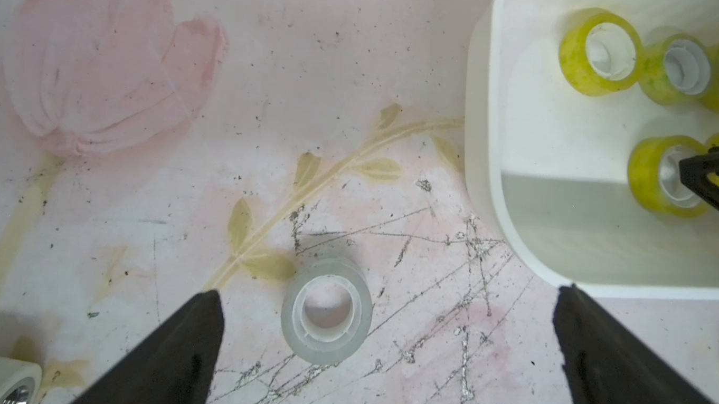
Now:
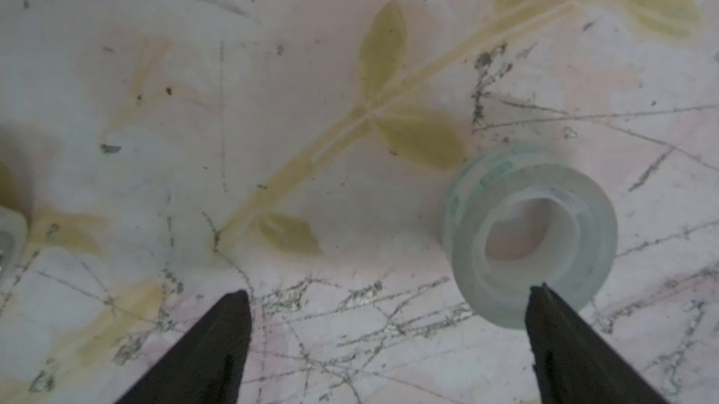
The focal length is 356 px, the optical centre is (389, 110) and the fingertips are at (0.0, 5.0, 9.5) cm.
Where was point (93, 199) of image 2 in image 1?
[81, 349]
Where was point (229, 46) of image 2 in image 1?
[158, 241]
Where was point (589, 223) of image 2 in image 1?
[355, 292]
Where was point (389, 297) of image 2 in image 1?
[266, 371]
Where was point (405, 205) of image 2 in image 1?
[266, 307]
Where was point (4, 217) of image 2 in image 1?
[30, 368]
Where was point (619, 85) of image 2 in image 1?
[370, 210]
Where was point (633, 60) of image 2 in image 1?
[373, 196]
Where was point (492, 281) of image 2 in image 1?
[311, 339]
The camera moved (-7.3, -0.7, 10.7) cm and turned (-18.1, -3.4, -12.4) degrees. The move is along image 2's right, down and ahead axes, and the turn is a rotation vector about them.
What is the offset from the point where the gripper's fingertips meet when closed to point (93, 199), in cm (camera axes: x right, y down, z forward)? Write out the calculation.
Same point in image 1: (81, 349)
Lens distortion: small, but non-square pixels can throw off triangulation
Estimated depth ≈ 10.1 cm
Right of the camera = (x - centre x) · depth / focal length = (93 - 389) · 10.1 / 356 = -8.4 cm
Down from the camera = (y - centre y) · depth / focal length = (199 - 110) · 10.1 / 356 = 2.5 cm
From the fingertips = (right, down, depth) - fingertips = (-8.4, 2.5, 10.1) - (0.0, 5.0, 9.5) = (-8.4, -2.5, 0.6) cm
Would the fingertips close on that exact spot? no
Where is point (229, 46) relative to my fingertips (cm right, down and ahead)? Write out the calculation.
Same point in image 1: (158, 241)
Lens distortion: small
Corrected for the turn = (158, 241) rotated by (18.1, 3.4, 12.4) degrees = (186, 76)
Shift in x = 186 - 229 = -43 px
Pixels from centre = 186 - 389 = -203 px
Depth = (focal length · move right - pixels from centre · move ahead) / shift = (356 · (-7.3) - (-203) · 10.7) / (-43) = (-2598.8 - (-2172.1)) / (-43) = -426.7 / (-43) = 9.9 cm
Right of the camera = (x - centre x) · depth / focal length = (229 - 389) · 9.9 / 356 = -4.4 cm
Down from the camera = (y - centre y) · depth / focal length = (46 - 110) · 9.9 / 356 = -1.8 cm
From the fingertips = (right, down, depth) - fingertips = (-4.4, -1.8, 9.9) - (0.0, 5.0, 9.5) = (-4.4, -6.8, 0.4) cm
Would the fingertips close on that exact spot? no
